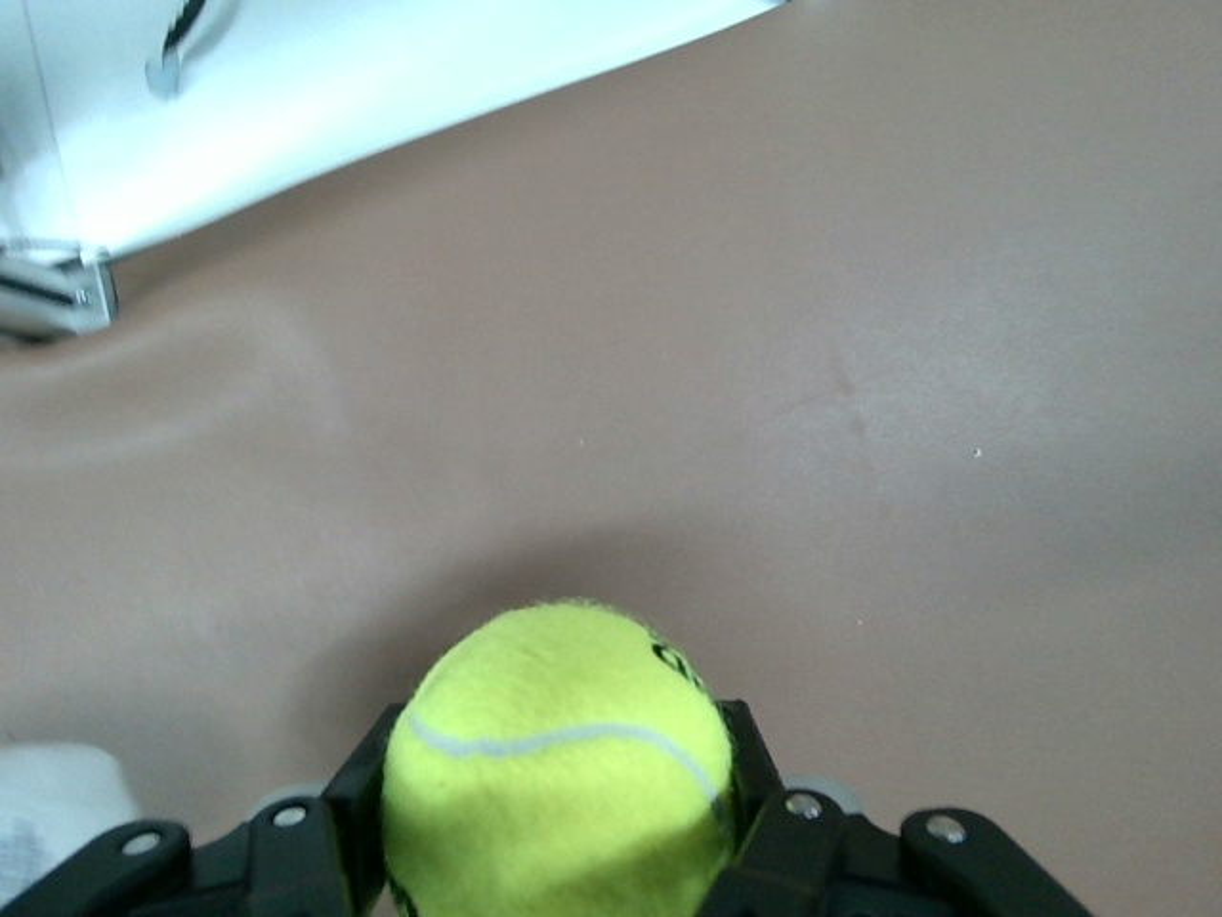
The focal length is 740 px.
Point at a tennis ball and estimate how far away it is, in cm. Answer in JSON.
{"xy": [558, 768], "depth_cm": 10.7}
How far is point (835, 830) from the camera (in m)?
0.10
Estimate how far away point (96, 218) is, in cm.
46.1
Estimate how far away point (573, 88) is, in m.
0.42
